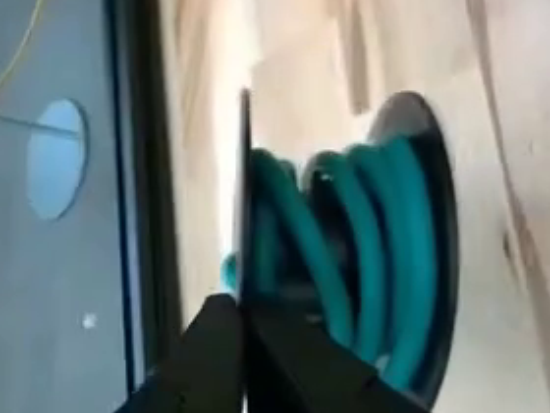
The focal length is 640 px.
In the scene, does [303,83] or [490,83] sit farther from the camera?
[303,83]

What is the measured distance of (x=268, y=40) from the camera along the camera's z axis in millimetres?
249

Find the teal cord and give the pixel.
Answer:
[370, 260]

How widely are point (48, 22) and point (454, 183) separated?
2330 millimetres

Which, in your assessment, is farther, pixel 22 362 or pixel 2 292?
pixel 2 292

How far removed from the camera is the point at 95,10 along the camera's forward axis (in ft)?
6.556

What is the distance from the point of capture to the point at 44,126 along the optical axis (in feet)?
6.575

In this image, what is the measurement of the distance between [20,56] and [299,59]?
7.984 ft

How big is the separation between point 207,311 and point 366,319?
0.124ft

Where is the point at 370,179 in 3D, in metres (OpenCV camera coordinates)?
(0.018, -0.005, 0.132)

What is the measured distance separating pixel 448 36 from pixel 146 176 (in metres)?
0.138

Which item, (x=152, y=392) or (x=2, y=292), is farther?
(x=2, y=292)

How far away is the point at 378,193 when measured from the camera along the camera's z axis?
13.0cm

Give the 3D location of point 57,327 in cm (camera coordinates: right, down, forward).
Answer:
(-70.0, 39.0, 196.6)

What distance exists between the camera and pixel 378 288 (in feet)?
0.402

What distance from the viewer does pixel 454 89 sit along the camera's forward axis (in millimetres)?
194

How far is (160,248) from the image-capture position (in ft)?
0.890

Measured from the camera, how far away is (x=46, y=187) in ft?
6.777
